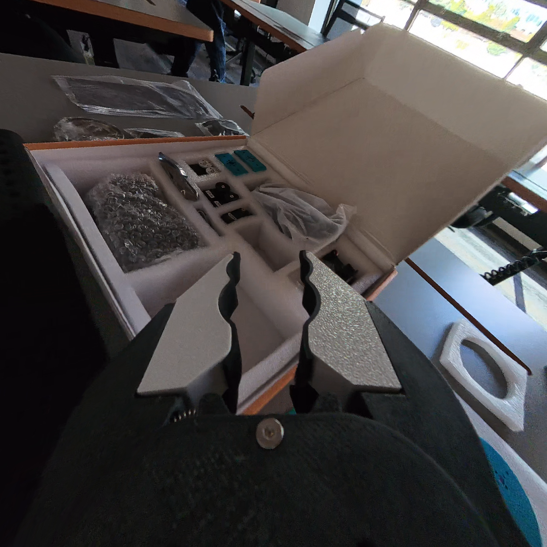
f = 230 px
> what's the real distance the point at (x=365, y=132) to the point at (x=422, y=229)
20 centimetres.
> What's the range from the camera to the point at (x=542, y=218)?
92 centimetres.
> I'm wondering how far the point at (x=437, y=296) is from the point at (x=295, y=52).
171 centimetres.
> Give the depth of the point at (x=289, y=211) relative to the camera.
27 centimetres.
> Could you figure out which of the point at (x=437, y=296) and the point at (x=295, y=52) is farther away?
The point at (x=295, y=52).
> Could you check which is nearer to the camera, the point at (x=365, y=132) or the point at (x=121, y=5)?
The point at (x=365, y=132).
